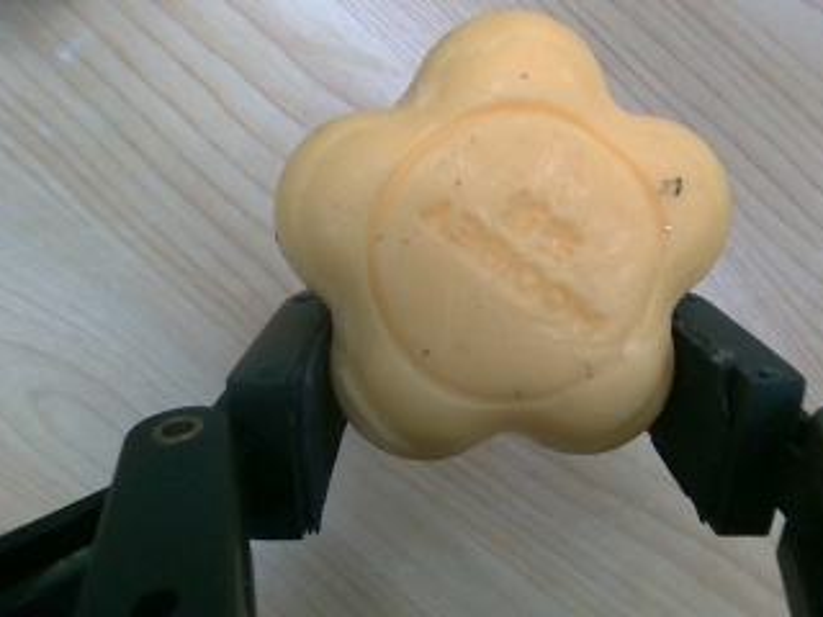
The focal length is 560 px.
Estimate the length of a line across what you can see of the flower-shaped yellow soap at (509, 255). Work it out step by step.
Actual size: about 5.5 cm
Edges: (399, 105), (639, 433)
Size in the image = sqrt((639 - 399)^2 + (433 - 105)^2) = 406 px
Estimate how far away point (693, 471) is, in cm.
8.0
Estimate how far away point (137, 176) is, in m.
0.14
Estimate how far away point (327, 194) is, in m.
0.07
